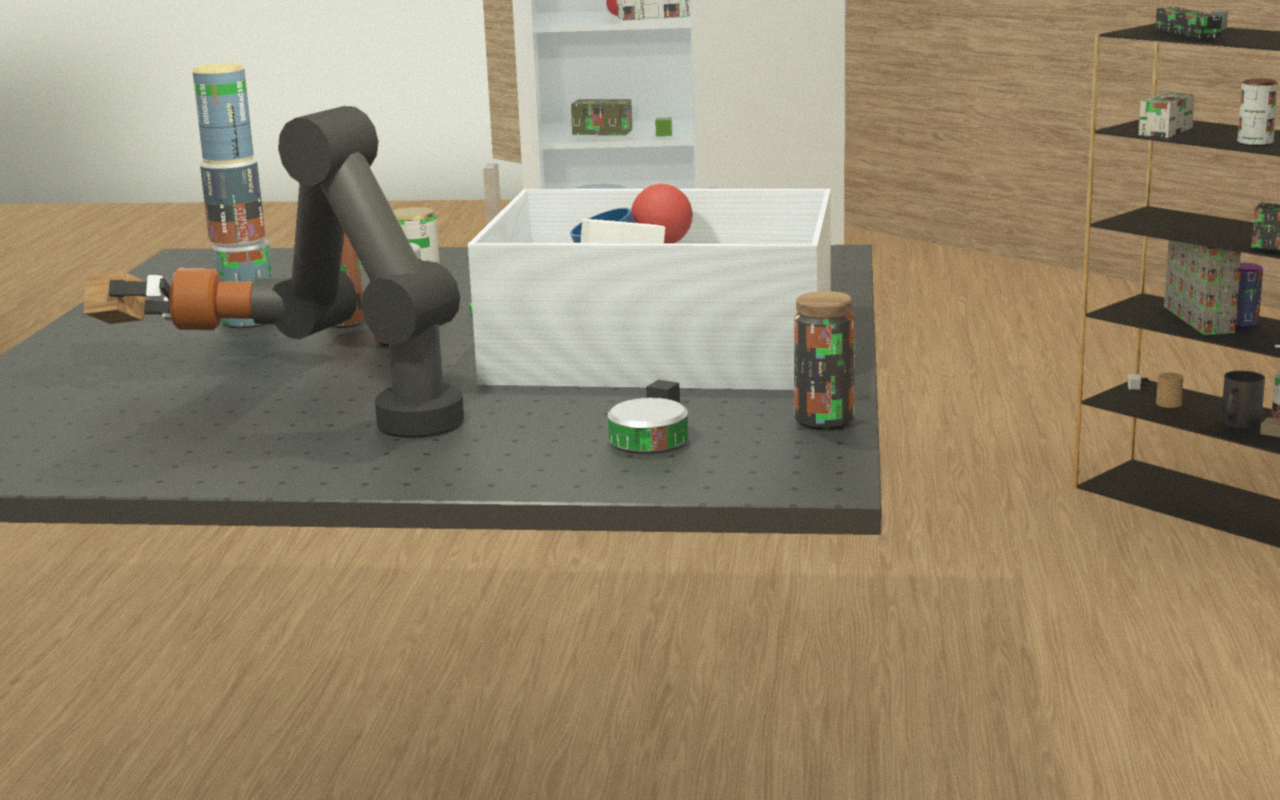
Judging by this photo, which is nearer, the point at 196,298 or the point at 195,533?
the point at 196,298

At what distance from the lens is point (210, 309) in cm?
209.9

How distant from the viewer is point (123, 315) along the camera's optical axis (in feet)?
6.930

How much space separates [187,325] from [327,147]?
39.5 centimetres

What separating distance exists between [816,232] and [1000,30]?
12.524 feet

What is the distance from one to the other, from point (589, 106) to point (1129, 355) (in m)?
1.761

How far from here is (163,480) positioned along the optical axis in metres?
1.798

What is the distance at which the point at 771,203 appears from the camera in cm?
223.7

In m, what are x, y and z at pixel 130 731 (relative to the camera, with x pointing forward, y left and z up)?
(2.957, 0.864, -0.562)

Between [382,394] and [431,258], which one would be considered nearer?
[382,394]

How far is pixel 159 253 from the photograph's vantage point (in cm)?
274.4

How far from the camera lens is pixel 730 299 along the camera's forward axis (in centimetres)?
198.1

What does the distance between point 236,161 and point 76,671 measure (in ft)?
4.314

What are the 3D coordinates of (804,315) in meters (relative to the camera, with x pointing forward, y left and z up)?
(1.839, -0.173, 0.089)

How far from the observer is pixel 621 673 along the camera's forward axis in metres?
3.093

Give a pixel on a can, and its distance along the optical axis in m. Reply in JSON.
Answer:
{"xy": [648, 425], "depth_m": 1.810}

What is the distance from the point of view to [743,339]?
199.4 cm

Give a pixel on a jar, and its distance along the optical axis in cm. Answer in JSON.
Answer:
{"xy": [824, 360], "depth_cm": 184.1}

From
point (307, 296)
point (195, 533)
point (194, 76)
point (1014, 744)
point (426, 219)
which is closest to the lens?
point (307, 296)
